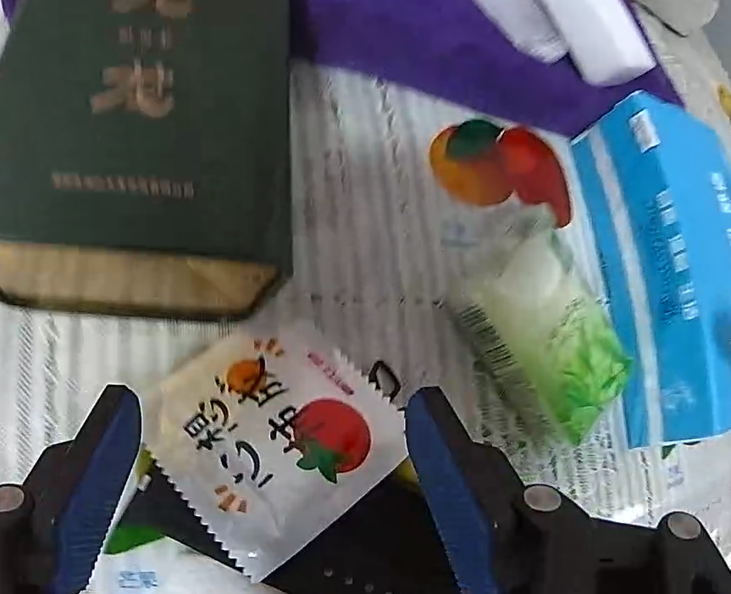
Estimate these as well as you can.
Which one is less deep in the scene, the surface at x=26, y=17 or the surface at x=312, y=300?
the surface at x=26, y=17
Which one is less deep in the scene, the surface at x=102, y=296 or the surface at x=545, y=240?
the surface at x=102, y=296
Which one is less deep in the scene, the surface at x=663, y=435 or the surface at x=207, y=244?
the surface at x=207, y=244
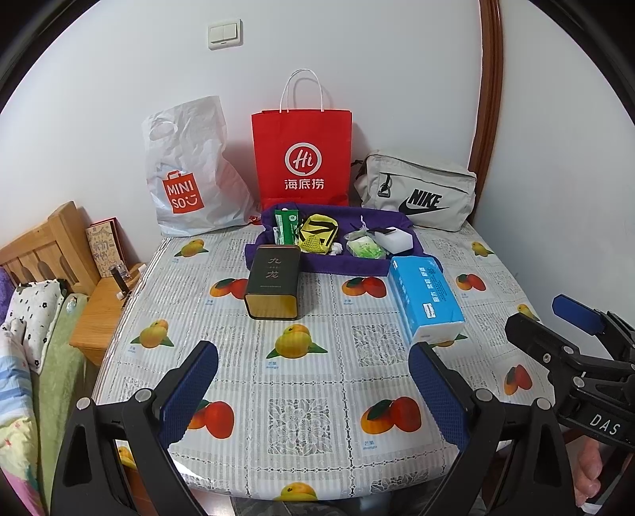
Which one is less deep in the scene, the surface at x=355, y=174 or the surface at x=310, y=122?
the surface at x=310, y=122
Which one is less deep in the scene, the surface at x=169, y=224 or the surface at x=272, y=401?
the surface at x=272, y=401
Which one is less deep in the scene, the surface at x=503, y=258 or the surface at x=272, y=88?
the surface at x=272, y=88
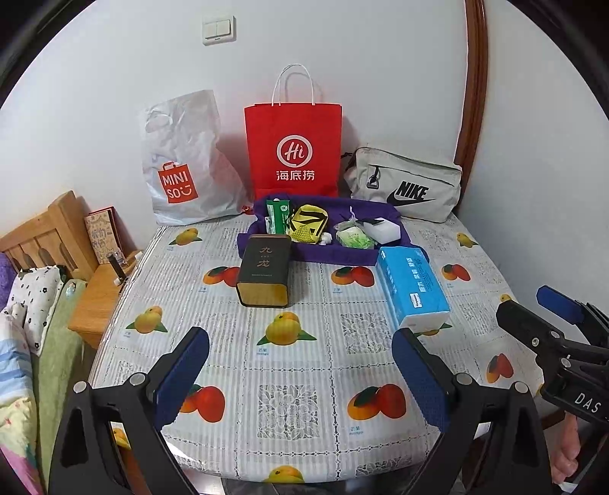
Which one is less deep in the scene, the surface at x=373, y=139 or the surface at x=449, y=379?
the surface at x=449, y=379
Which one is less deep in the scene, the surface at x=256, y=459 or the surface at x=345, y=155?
the surface at x=256, y=459
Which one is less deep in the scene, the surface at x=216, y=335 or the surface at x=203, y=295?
the surface at x=216, y=335
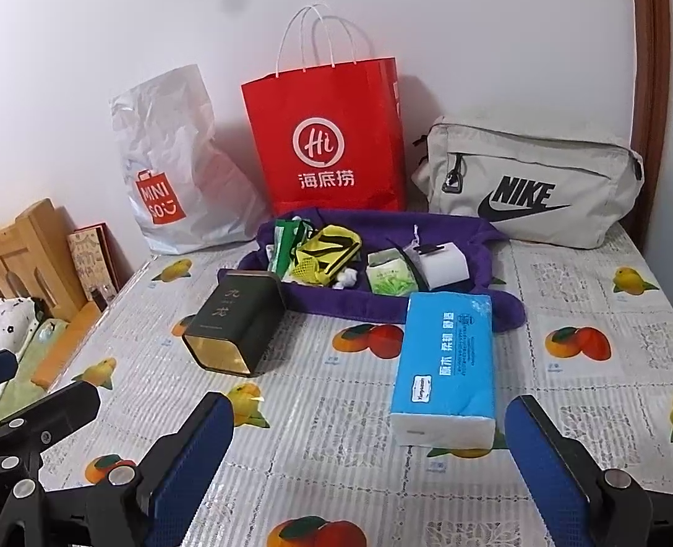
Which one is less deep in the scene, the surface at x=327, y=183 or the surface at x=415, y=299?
the surface at x=415, y=299
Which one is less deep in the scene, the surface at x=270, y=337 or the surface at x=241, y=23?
the surface at x=270, y=337
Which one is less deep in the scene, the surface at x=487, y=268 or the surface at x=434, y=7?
the surface at x=487, y=268
